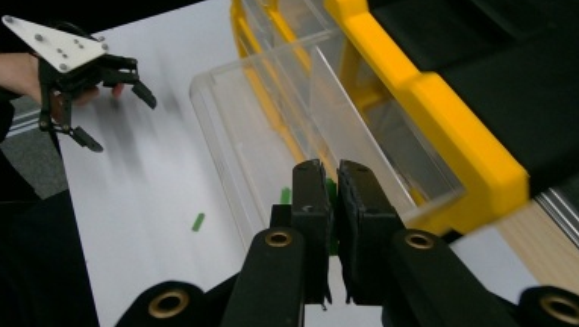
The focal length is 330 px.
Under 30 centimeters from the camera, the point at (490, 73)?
Yes.
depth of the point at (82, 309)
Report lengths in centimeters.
Roughly 48.2 centimeters from the viewpoint.
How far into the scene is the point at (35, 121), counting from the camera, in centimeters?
I'd estimate 135.4 centimeters.
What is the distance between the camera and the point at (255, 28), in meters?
Estimated at 0.408 meters.
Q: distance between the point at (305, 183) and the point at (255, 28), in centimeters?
It comes to 36.4 centimeters.
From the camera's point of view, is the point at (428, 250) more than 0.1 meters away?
No.
